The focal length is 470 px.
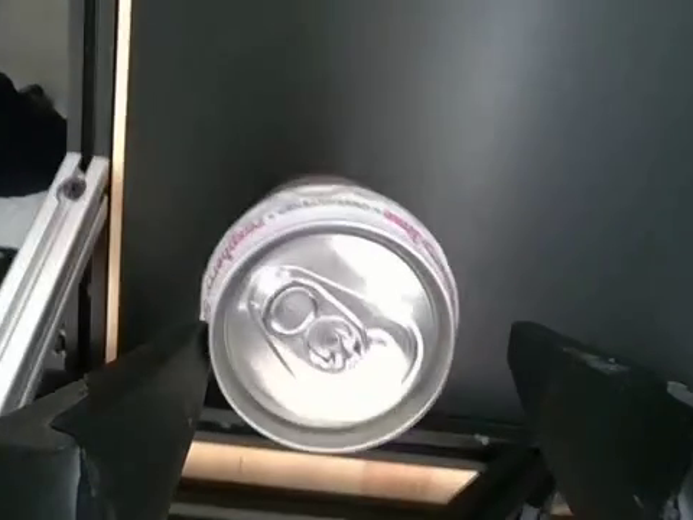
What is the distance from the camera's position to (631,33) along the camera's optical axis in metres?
0.207

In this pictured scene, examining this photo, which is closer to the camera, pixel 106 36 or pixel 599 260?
pixel 106 36

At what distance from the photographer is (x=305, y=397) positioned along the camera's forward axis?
0.106 metres

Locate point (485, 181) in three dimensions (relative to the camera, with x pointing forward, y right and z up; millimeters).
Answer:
(215, 62, 35)

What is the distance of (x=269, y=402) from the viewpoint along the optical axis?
0.105 metres

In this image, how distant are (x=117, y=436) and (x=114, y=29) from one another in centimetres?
18.5

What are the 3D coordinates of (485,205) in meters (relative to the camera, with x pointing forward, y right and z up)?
(0.217, 0.063, 0.025)

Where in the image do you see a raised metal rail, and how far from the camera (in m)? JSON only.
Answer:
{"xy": [22, 318], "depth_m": 0.180}

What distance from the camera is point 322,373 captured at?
0.105 m

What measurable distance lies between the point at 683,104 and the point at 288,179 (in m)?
0.177

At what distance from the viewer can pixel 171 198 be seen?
0.206 metres

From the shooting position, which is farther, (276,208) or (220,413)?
(220,413)

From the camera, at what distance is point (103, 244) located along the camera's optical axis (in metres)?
0.210

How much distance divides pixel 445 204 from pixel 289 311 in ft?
0.436

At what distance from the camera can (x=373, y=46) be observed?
0.199 metres

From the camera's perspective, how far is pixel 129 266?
0.211 metres

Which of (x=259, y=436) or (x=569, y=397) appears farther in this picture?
(x=259, y=436)

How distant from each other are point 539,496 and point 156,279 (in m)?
0.209
